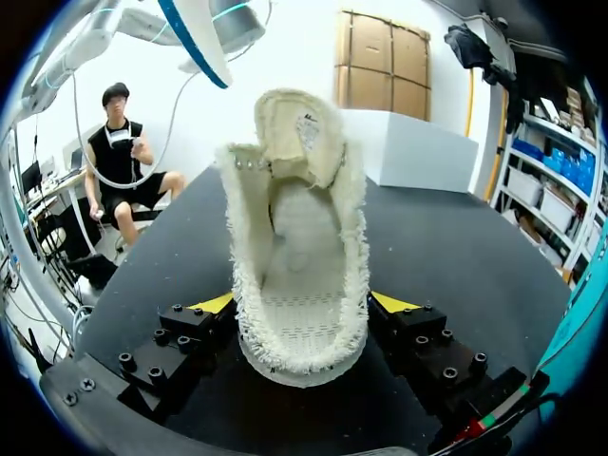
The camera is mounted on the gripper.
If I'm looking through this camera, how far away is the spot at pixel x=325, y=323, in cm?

11.0 cm

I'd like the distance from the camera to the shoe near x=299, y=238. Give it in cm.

16.5 cm

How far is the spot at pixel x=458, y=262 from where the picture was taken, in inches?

6.9 in

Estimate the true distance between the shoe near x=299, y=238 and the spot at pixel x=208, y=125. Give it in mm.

1523 mm

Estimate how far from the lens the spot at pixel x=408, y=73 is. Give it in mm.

1058 mm

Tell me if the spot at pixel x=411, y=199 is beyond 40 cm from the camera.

No

